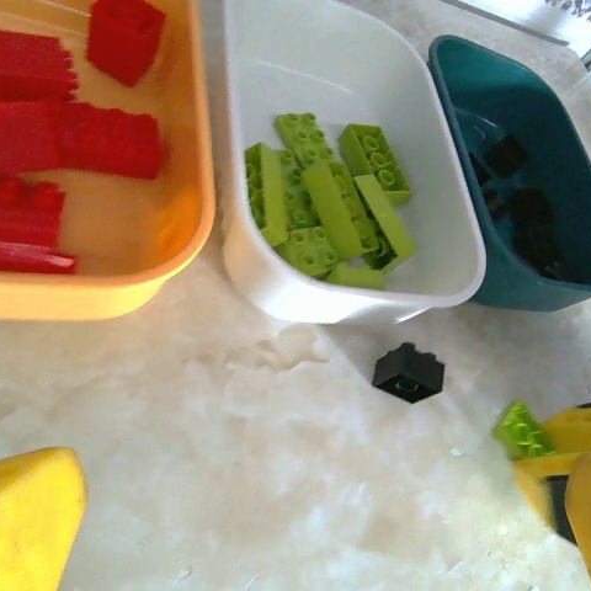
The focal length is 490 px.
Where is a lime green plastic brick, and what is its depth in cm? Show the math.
Location: (367, 153)
Edge pixels: (352, 124), (395, 205)
Apparent span = sqrt((395 - 352)^2 + (205 - 124)^2) = 92 px
Real span ≈ 7.1 cm
Depth = focal length * real span / apparent span = 490 * 7.1 / 92 = 37.8 cm
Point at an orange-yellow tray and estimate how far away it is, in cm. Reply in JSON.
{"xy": [134, 230], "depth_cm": 27.2}
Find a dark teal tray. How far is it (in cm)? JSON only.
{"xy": [493, 97], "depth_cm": 47.4}
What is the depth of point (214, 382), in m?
0.261
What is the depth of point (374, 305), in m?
0.265
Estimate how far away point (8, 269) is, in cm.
20.5
